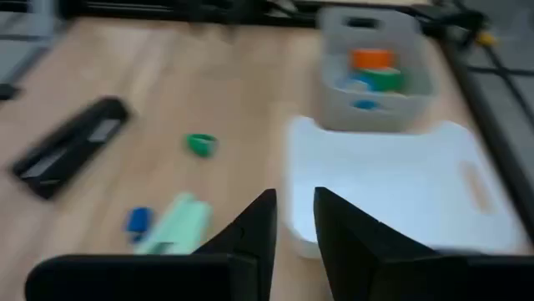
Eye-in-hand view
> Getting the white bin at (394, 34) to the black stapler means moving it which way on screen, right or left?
left
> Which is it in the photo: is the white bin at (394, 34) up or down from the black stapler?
up
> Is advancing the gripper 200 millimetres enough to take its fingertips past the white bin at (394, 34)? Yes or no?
No
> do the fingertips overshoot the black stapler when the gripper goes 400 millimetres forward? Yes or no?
Yes
